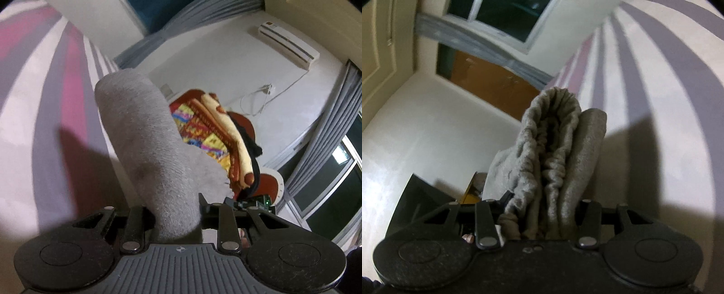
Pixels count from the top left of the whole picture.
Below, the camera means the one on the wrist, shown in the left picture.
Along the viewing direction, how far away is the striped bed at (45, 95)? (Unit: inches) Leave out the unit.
7.7
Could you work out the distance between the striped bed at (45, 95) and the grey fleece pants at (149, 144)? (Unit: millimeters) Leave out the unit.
238
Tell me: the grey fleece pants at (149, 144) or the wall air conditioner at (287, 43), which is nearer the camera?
grey fleece pants
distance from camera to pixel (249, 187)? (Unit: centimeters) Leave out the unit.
85.7
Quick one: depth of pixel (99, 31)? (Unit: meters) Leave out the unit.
1.259
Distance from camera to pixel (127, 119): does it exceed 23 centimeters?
no
